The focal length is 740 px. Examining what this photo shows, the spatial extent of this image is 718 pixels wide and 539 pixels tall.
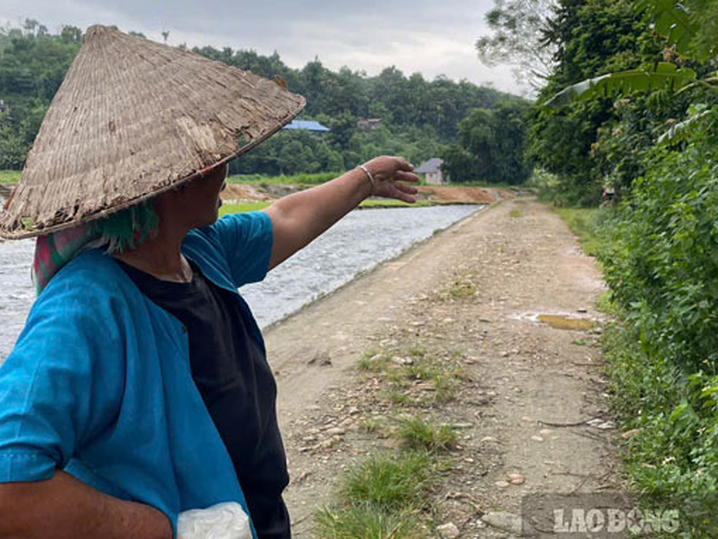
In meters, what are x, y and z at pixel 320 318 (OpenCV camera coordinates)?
(-0.47, 0.60, 9.12)

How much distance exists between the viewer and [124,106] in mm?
1483

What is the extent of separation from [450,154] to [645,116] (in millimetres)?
43364

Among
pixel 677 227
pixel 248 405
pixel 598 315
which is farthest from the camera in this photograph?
pixel 598 315

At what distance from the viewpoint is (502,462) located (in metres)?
4.02

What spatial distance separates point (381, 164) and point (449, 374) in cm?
351

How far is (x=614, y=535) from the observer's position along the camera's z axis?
10.4 feet

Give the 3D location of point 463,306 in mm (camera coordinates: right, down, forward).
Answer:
(1251, 451, 8957)

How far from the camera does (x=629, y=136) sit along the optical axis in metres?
13.1

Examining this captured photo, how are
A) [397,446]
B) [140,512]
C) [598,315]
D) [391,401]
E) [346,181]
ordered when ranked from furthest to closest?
[598,315], [391,401], [397,446], [346,181], [140,512]

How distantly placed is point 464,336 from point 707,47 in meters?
3.19

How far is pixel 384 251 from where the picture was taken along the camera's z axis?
19.9 m

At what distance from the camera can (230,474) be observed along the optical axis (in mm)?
1336

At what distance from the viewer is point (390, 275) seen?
511 inches

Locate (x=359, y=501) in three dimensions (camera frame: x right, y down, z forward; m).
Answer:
(0.00, 1.10, 3.50)

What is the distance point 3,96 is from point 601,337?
179 ft

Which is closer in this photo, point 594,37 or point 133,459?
point 133,459

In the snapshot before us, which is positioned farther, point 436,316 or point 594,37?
point 594,37

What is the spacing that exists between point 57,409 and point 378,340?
6.22 m

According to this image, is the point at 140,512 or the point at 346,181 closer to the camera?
the point at 140,512

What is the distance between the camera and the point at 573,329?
24.6 ft

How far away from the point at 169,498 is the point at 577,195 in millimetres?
32360

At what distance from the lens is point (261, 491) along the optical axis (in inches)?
62.8
